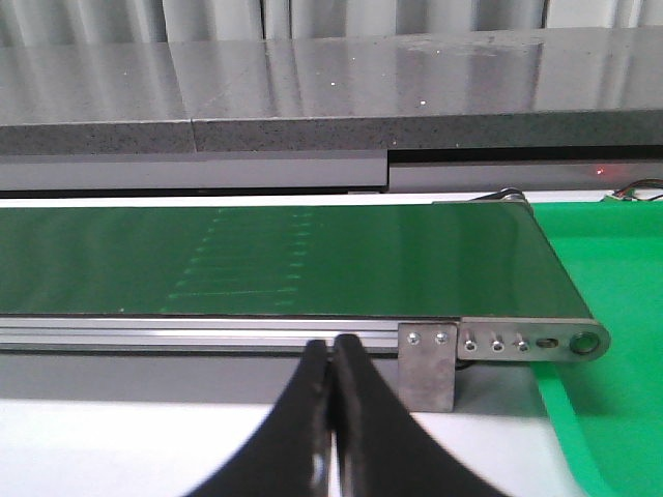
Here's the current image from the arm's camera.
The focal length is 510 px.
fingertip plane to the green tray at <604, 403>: 0.16 m.
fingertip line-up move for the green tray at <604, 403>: Right 0.17 m, down 0.14 m.
